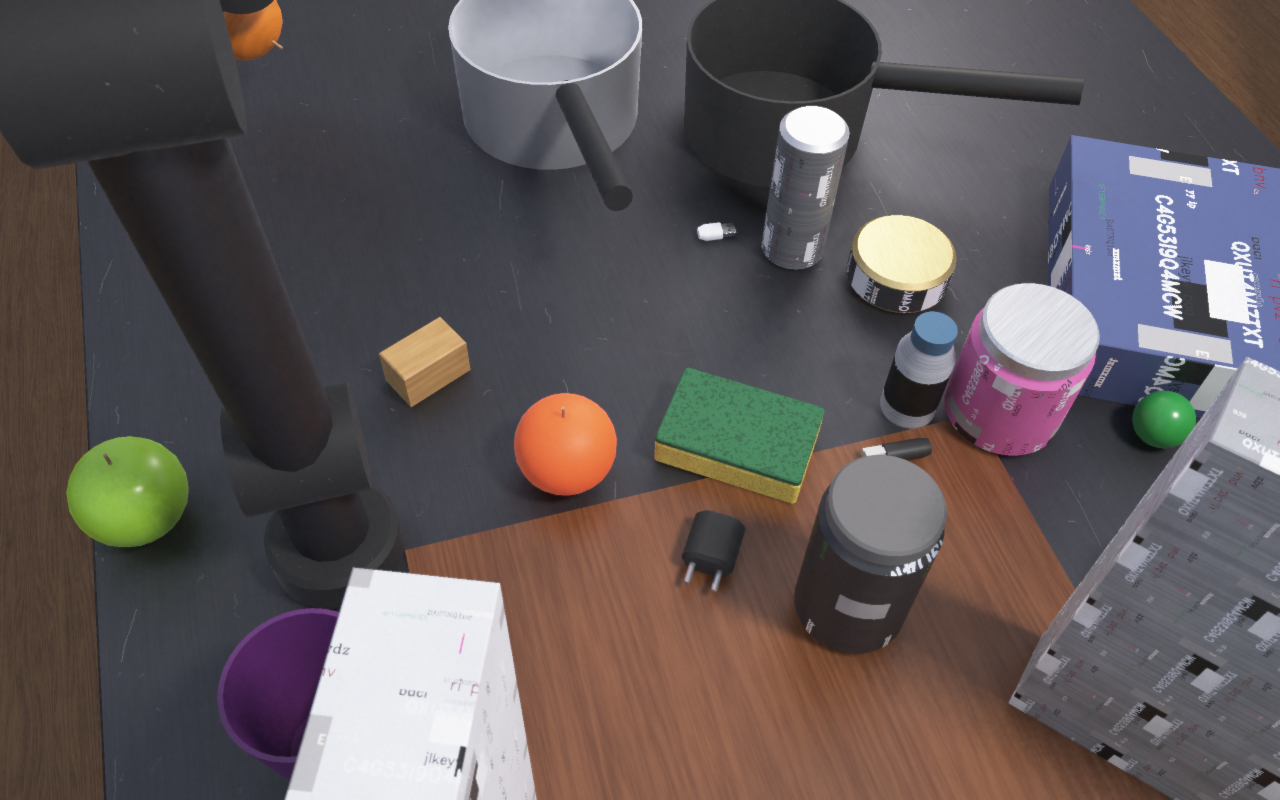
Q1. From where this photo was taken, how far away is the point at 705,387?
A1. Roughly 82.0 centimetres from the viewpoint.

Q2. which is nearer, the plug near 712,545 or the pot near 540,108
A2. The plug is nearer.

Q3. Distance of the plug near 712,545 relative to the block near 425,361?
A3. About 25.5 centimetres.

Q4. Depth estimate for the USB stick near 716,231, please.
A4. About 94.9 centimetres.

Q5. what is distance between the USB stick near 716,231 and the point at 18,515
A5. 117.0 centimetres or so.

